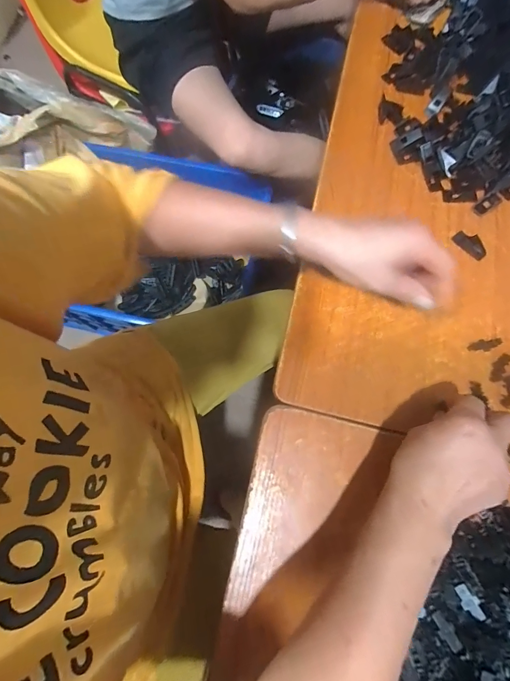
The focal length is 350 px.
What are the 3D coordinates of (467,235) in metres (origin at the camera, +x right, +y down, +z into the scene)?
(0.264, -0.136, 0.437)

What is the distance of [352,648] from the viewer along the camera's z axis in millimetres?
251

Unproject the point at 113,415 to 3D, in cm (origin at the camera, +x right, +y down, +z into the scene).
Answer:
(-13.2, 6.6, 33.1)

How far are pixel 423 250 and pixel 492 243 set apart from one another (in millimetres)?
223

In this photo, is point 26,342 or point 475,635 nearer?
point 26,342

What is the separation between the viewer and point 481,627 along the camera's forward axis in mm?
319

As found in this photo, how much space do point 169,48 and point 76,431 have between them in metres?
0.759

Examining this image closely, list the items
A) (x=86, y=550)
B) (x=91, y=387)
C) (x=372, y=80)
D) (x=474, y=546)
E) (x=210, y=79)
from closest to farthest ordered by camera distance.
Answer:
(x=86, y=550) < (x=91, y=387) < (x=474, y=546) < (x=372, y=80) < (x=210, y=79)

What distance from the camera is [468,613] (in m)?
0.324

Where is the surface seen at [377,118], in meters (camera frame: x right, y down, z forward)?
(0.173, -0.320, 0.476)

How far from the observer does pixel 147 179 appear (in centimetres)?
31.9

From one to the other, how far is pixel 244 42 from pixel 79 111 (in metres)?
0.434

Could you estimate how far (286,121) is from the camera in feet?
2.898

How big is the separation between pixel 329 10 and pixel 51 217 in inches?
37.15

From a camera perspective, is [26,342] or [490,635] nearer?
[26,342]

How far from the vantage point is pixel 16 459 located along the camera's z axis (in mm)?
224

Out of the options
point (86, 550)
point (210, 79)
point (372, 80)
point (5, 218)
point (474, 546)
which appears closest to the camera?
point (5, 218)

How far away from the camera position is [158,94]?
2.397ft

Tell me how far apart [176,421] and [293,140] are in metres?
0.555

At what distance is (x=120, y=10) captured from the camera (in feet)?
1.969

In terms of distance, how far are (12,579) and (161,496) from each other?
190 millimetres

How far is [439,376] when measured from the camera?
0.403 metres

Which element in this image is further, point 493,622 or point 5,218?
point 493,622
